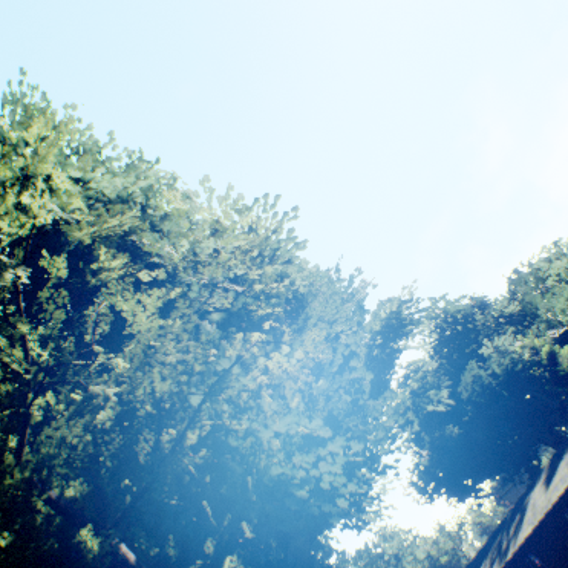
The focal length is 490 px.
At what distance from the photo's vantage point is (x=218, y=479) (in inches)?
678

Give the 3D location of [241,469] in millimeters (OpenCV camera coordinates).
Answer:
(-1364, 6427, 16790)

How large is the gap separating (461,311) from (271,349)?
128 feet

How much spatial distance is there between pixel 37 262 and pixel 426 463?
45.9m

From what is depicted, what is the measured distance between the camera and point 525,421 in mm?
48940

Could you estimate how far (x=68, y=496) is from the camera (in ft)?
43.5

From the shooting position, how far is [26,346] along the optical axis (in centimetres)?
1153

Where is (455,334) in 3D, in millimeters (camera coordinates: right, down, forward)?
(22464, 6680, 60703)

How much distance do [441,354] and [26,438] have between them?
52381mm

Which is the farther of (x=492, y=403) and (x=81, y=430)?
(x=492, y=403)

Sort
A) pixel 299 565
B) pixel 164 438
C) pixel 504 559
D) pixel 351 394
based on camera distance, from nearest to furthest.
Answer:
pixel 164 438 < pixel 351 394 < pixel 299 565 < pixel 504 559

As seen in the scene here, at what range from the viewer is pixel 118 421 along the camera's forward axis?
11.0 meters

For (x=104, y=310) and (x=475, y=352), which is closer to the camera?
(x=104, y=310)

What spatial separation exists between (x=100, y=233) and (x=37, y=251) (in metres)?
8.19

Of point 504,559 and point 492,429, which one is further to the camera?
point 492,429

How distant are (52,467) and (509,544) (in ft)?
121

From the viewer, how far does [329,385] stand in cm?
2146

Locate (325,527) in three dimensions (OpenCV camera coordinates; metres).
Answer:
(2.81, 15.81, 30.58)

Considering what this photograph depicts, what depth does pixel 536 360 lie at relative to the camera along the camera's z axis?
4283 cm

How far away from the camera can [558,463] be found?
35799 millimetres

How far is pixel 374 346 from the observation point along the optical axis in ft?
135

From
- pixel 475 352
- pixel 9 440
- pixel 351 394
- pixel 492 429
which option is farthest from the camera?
pixel 475 352

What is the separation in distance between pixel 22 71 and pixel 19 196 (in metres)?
17.9
